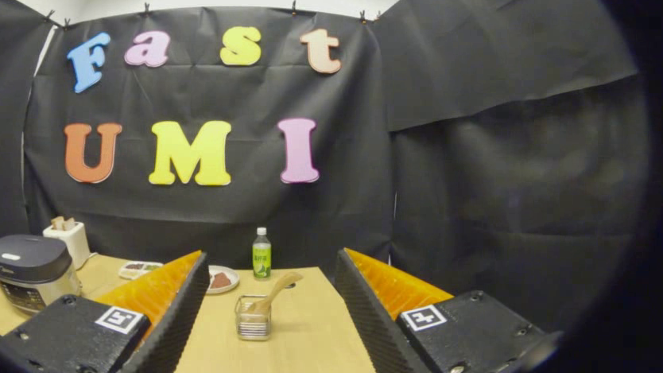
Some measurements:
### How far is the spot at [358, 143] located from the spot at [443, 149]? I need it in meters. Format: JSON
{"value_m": 0.39}

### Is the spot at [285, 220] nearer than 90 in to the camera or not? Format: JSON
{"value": true}

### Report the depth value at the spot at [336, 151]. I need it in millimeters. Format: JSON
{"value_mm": 1121}

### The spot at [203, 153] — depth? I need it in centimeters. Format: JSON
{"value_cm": 96}

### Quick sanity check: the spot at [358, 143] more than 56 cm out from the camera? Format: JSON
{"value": true}

